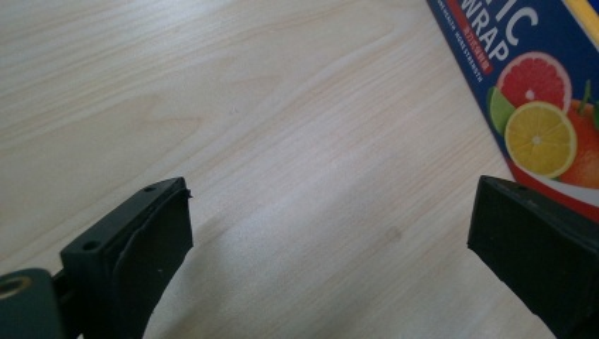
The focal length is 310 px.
Question: What distance is the point at column 170, row 36 from the camera at?
Answer: 5.8 inches

Question: So is the point at column 33, row 143 further from the camera than 9.7 inches, would you say?
Answer: nope

Question: What's the distance to the point at column 389, row 182 from the camera position?
Answer: 5.0 inches

